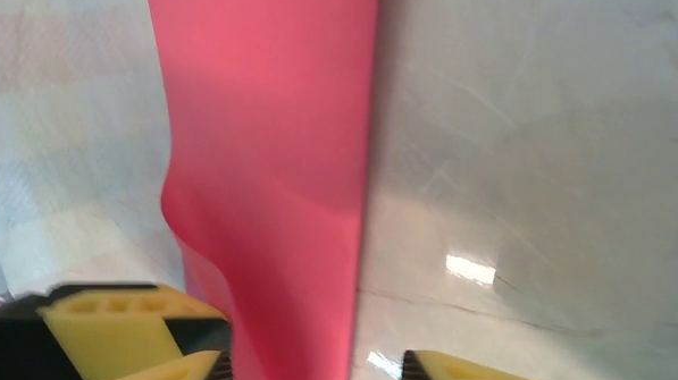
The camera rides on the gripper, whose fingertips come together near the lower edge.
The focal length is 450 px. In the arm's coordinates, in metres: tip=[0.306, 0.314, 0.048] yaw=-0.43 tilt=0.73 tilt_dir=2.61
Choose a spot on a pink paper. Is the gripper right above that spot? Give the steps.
Pink paper: pixel (262, 15)
Going straight down, the gripper lands at: (408, 296)
Offset right in the picture ≈ -0.047 m
Offset up in the picture ≈ 0.069 m
Picture right, in the arm's axes = (cos(yaw), sin(yaw)) = (cos(-0.43), sin(-0.43)) = (0.909, -0.417)
Picture up, in the arm's axes = (-sin(yaw), cos(yaw)) = (0.417, 0.909)
Move = offset right · picture right + offset up · picture up = -0.047 · (0.909, -0.417) + 0.069 · (0.417, 0.909) = (-0.014, 0.082) m
Goal = tip + move = (0.306, 0.314) + (-0.014, 0.082) = (0.292, 0.396) m
Length of the move = √((-0.014)² + 0.082²) = 0.083 m
Lined up (within 0.02 m)? 0.083 ≥ 0.02, so no
